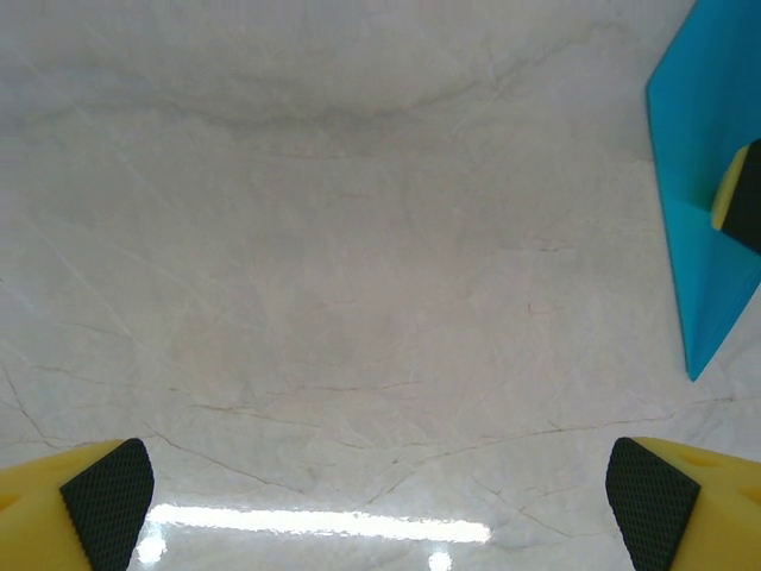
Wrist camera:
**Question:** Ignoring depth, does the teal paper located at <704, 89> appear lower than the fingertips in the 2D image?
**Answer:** No.

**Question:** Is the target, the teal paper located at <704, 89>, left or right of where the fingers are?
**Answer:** Right.

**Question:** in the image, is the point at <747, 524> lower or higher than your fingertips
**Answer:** Lower.

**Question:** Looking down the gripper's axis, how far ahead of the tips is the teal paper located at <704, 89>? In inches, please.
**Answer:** Approx. 6.3 in.

